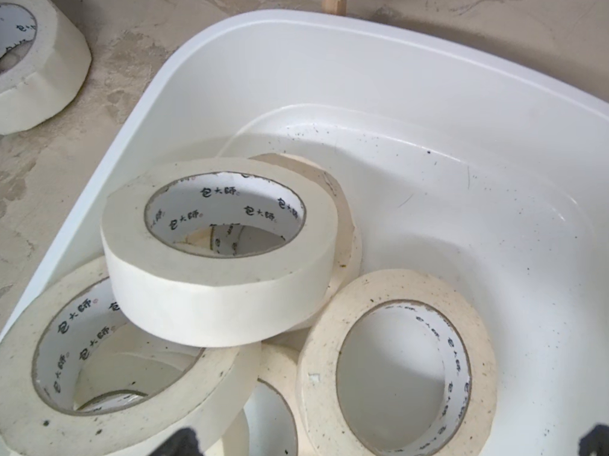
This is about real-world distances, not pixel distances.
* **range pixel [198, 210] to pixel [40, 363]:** 10 cm
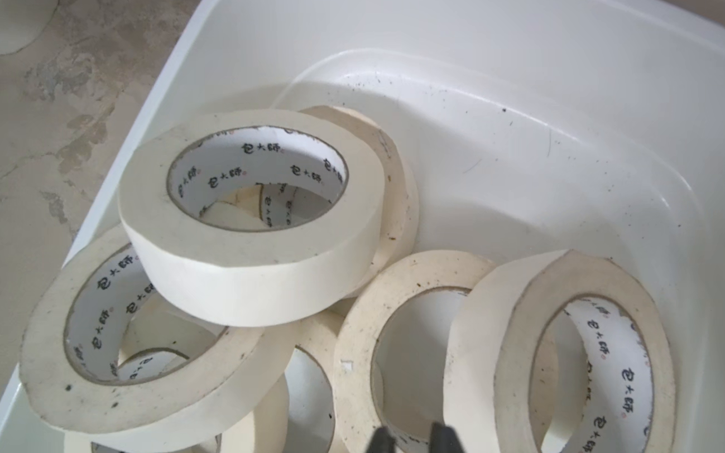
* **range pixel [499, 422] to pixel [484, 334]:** 3 cm
